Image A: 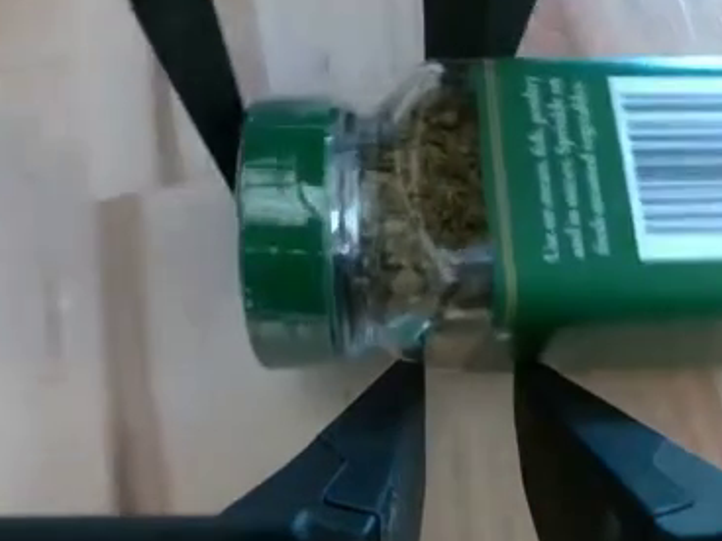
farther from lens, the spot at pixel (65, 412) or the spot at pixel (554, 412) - The spot at pixel (65, 412)
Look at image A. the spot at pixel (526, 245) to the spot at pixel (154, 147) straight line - 4.0 inches
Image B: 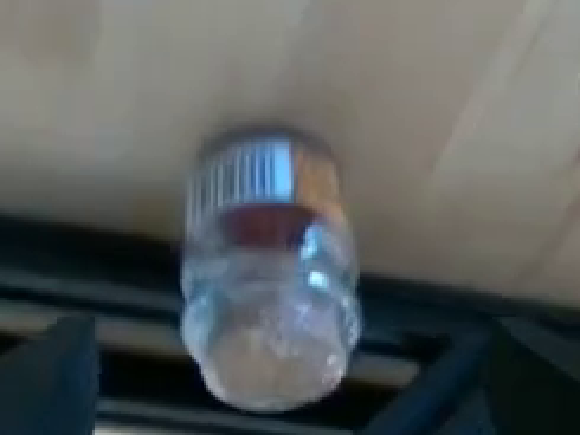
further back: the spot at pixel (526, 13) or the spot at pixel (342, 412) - The spot at pixel (342, 412)
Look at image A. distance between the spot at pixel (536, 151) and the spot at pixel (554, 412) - 1.4 inches
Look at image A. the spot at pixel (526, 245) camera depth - 3.2 inches
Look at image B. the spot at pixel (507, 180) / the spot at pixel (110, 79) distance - 4.3 inches
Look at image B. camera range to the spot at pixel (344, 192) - 8.4 inches
